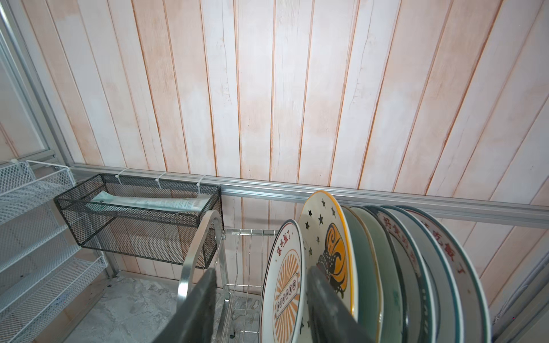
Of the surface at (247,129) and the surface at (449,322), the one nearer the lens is the surface at (449,322).
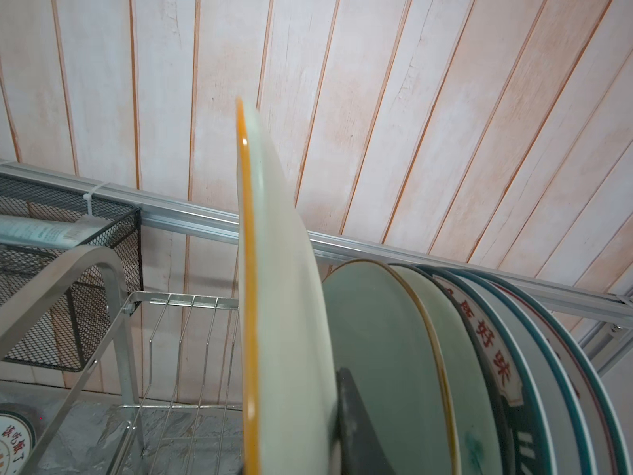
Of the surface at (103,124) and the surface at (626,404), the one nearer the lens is the surface at (103,124).
